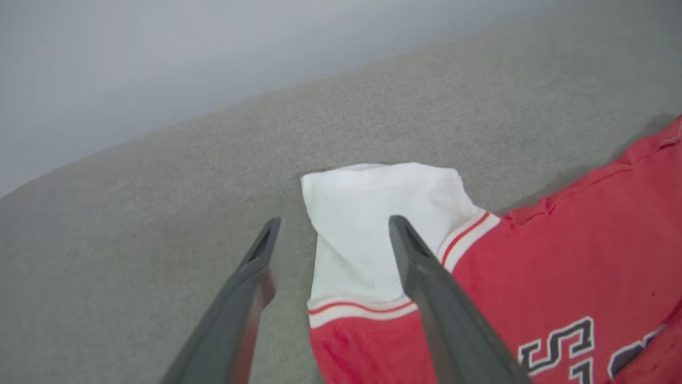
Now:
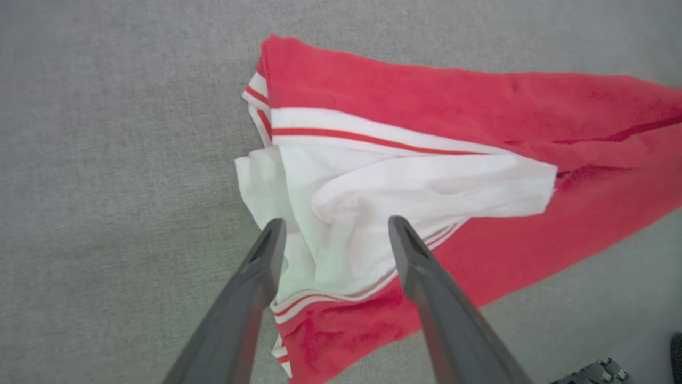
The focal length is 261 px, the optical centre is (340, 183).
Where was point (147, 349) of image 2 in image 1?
out of view
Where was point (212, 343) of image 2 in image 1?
on the gripper
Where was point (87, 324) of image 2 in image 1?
out of view
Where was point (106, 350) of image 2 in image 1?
out of view
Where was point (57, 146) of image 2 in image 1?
out of view
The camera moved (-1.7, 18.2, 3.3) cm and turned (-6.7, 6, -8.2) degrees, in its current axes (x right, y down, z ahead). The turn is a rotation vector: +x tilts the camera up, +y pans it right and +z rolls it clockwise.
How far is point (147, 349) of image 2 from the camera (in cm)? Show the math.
Same point in image 1: out of view, so can't triangulate
Estimated depth ~ 13.7 cm
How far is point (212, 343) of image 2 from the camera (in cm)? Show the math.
Same point in image 1: it moves with the camera, so can't triangulate
Estimated depth ~ 5.7 cm
